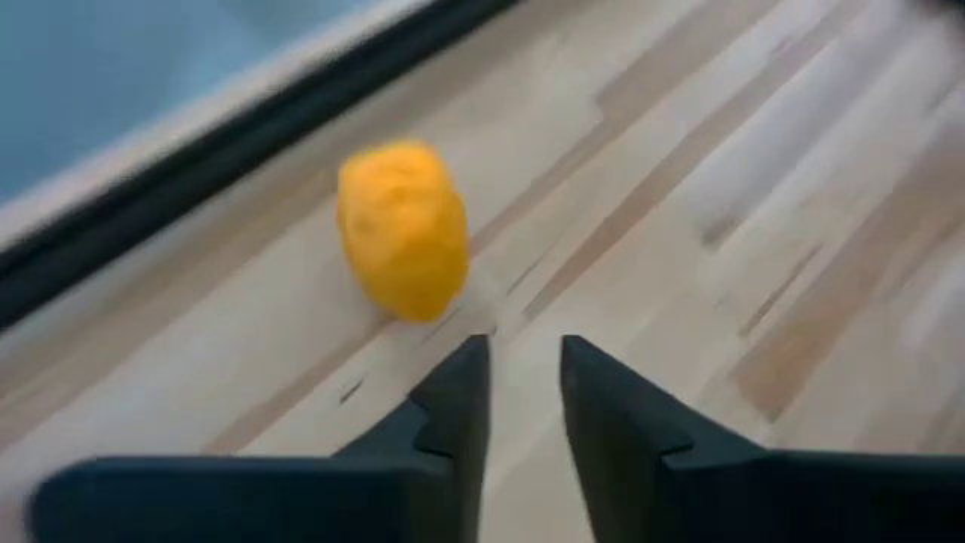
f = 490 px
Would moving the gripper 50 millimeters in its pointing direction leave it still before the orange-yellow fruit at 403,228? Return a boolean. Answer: True
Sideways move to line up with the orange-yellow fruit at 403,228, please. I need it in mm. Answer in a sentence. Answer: It comes to 42 millimeters to the left.
